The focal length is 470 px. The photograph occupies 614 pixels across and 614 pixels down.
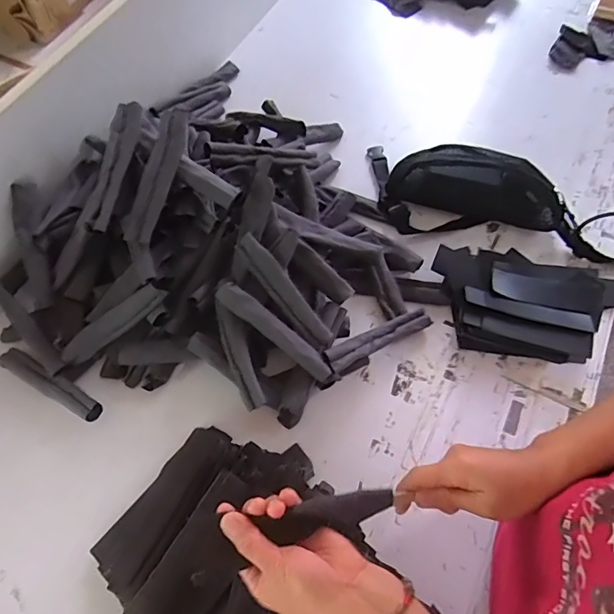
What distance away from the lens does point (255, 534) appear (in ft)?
1.264

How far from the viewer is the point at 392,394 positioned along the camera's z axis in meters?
0.703

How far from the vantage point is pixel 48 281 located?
0.685 m

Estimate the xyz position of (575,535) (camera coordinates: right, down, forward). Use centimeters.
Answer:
(19.4, 16.5, 35.4)

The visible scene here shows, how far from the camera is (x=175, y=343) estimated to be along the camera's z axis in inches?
26.38

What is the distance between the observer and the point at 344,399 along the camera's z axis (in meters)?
0.689

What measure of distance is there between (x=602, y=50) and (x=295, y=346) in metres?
1.026

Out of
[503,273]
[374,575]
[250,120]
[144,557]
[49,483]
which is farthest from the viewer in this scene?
[250,120]

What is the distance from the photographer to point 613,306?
2.488 ft

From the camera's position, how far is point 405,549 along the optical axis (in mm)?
611

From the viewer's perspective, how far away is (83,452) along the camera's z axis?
660 mm

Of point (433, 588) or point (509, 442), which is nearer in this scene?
point (433, 588)

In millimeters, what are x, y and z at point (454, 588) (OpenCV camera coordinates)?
(178, 343, 592)

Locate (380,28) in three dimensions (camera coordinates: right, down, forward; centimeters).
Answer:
(18.8, -71.5, 119.3)

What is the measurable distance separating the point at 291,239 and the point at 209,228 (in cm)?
11.8

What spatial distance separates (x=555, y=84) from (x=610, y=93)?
111mm

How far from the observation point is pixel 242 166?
71.3 centimetres

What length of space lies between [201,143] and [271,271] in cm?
22.7

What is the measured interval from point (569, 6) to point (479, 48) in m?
0.262

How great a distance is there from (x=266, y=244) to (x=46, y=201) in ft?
1.125

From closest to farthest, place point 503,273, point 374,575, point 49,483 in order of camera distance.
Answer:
point 374,575 → point 49,483 → point 503,273

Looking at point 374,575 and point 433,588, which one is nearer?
point 374,575

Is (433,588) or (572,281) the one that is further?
(572,281)
